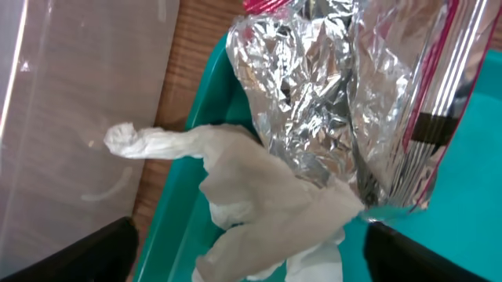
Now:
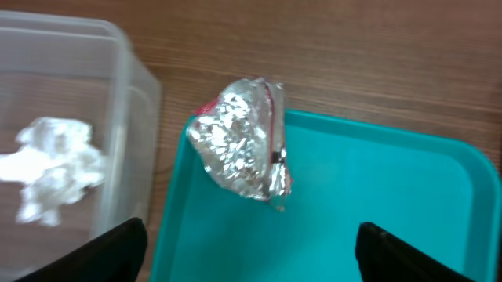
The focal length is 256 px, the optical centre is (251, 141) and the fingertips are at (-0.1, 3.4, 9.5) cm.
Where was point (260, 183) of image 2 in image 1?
[352, 172]
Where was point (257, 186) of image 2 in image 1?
[347, 176]
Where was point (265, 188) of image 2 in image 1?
[365, 185]
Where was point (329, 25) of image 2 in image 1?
out of view
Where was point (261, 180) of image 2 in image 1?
[359, 167]
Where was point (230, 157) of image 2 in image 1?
[302, 109]
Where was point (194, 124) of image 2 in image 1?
[245, 33]
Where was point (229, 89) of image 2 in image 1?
out of view
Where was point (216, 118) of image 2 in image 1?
[286, 26]
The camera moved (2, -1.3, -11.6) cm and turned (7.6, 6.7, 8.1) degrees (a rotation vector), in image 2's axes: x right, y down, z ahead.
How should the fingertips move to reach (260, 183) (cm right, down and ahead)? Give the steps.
Same point in image 1: (352, 172)
Lens distortion: small
Corrected for the turn = (352, 172) rotated by (-7.6, -6.7, -8.1) degrees = (326, 193)
Shift in x = 326 - 260 = 66 px
Pixels from centre = 326 - 251 = 75 px
Depth = (focal length · move right - pixels from centre · move ahead) / shift = (256 · 2 - 75 · (-11.6)) / 66 = (512 - (-870)) / 66 = 1382 / 66 = 20.9 cm
Right of the camera = (x - centre x) · depth / focal length = (260 - 251) · 20.9 / 256 = 0.7 cm
Down from the camera = (y - centre y) · depth / focal length = (183 - 141) · 20.9 / 256 = 3.4 cm
From the fingertips = (right, down, depth) - fingertips = (0.7, 3.4, 20.9) - (-0.1, 3.4, 9.5) = (0.8, 0.0, 11.4) cm
Would closing now pinch that exact spot? no
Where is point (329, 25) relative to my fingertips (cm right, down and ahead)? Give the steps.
Same point in image 1: out of view, so can't triangulate
Depth ≈ 27.5 cm
Right of the camera ≈ 8.5 cm
Down from the camera ≈ -12.6 cm
From the fingertips = (right, down, depth) - fingertips = (8.5, -12.6, 27.5) - (-0.1, 3.4, 9.5) = (8.6, -16.0, 18.0) cm
Would closing now pinch that exact spot? no
